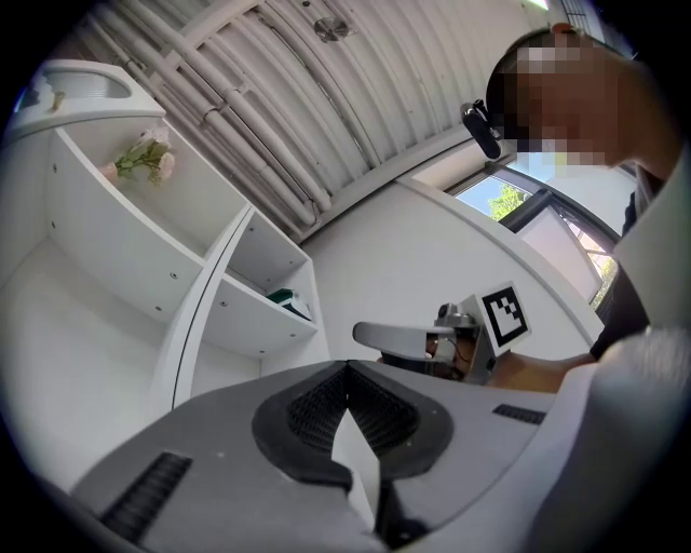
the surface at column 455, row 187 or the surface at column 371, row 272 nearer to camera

The surface at column 371, row 272.

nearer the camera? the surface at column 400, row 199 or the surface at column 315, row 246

The surface at column 400, row 199.

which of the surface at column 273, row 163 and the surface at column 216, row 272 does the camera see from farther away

The surface at column 273, row 163.

